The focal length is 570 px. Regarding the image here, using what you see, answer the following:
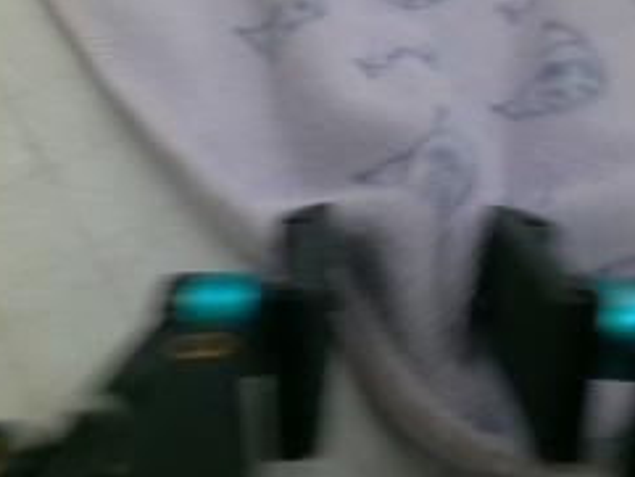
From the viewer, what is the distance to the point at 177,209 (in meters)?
0.118

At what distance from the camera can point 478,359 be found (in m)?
0.093

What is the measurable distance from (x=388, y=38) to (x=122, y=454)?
0.114 meters

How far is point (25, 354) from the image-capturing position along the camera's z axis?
105 mm

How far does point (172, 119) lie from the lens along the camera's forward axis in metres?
0.117

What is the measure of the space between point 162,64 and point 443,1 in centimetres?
7.9

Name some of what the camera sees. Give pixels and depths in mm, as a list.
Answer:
- shirt (588,69): 139 mm

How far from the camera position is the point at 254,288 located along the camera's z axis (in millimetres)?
78

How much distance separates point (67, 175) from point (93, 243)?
1.9 centimetres

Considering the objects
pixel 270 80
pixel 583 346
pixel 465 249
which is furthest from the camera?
pixel 270 80

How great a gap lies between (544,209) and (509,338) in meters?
0.035

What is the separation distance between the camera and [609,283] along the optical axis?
7.4 cm

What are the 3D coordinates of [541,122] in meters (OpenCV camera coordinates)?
(0.051, -0.027, 0.127)

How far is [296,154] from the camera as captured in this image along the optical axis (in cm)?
11.5

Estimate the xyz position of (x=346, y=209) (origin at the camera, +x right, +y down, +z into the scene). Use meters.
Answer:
(0.005, -0.005, 0.100)

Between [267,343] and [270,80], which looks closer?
[267,343]

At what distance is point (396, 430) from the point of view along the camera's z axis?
92 millimetres
